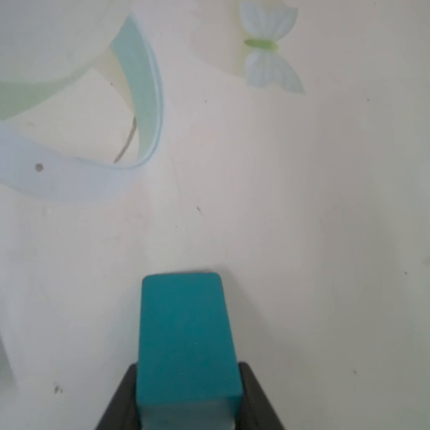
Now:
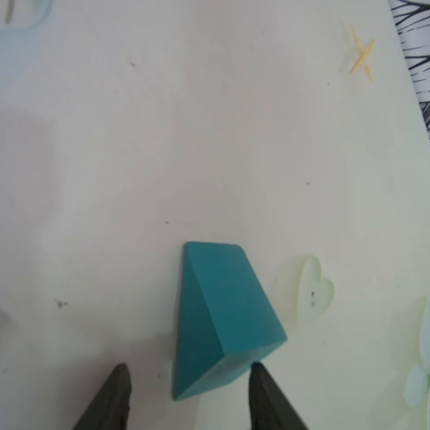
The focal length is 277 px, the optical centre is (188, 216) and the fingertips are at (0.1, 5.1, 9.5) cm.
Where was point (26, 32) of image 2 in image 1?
[125, 169]
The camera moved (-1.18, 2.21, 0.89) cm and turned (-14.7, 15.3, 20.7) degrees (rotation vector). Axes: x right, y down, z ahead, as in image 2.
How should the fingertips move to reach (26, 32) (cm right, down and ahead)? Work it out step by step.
Same point in image 1: (125, 169)
Lens distortion: small
Without the rotation = (125, 169) rotated by (14.7, -15.3, -20.7) degrees = (3, 128)
Parallax in y = 128 - 32 = 96 px
Pixels from centre = 128 - 216 = -88 px
Depth = (focal length × move down - pixels from centre × move ahead) / parallax = (277 × 2.21 - (-88) × 0.89) / 96 = (612.17 - (-78.32)) / 96 = 690.49 / 96 = 7.2 cm
Right of the camera ≈ -4.2 cm
Down from the camera ≈ -4.5 cm
From the fingertips = (right, down, depth) - fingertips = (-4.2, -4.5, 7.2) - (0.1, 5.1, 9.5) = (-4.3, -9.6, -2.3) cm
Between the fingers? no
